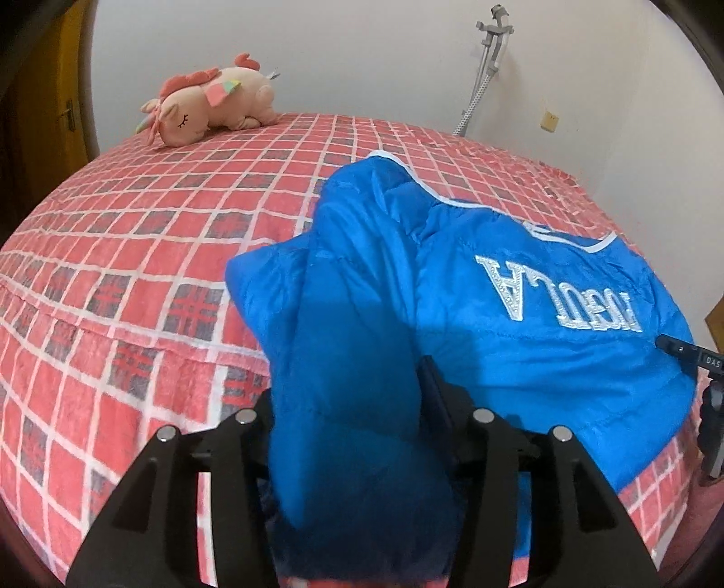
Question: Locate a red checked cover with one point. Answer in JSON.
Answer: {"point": [136, 272]}

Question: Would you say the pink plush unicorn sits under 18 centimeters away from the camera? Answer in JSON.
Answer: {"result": false}

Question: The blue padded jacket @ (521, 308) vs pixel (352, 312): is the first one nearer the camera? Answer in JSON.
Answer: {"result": false}

